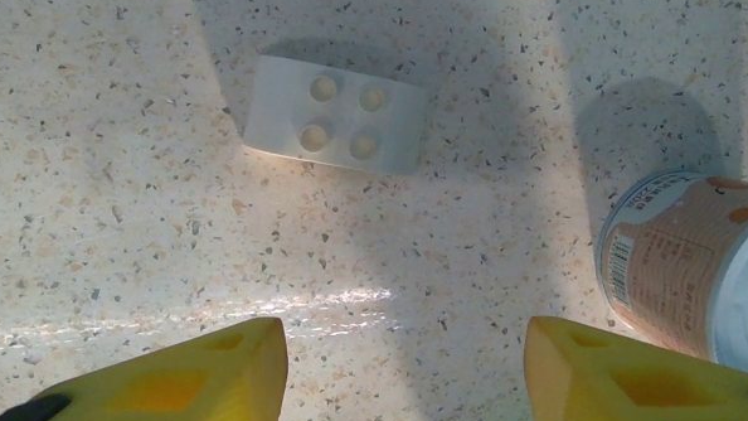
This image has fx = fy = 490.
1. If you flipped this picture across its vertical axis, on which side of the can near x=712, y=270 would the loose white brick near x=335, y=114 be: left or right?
right
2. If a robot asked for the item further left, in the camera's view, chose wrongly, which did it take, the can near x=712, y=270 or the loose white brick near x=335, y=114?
the can
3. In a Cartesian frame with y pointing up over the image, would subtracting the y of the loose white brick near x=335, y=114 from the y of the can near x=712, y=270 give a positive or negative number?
negative
